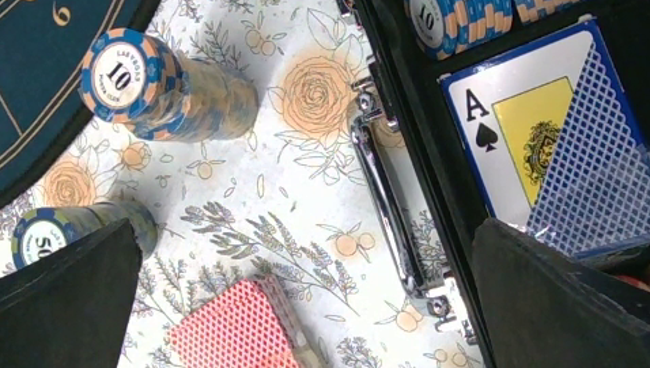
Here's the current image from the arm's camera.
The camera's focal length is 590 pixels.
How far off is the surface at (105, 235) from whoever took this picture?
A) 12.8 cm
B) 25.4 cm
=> A)
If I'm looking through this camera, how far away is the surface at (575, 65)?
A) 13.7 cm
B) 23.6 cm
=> B)
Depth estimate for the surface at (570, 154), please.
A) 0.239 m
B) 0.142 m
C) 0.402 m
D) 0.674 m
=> A)
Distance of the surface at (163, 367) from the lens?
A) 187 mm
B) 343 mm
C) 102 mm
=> B)
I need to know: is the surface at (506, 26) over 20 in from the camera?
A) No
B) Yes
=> A)
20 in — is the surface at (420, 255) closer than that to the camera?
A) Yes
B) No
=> A)
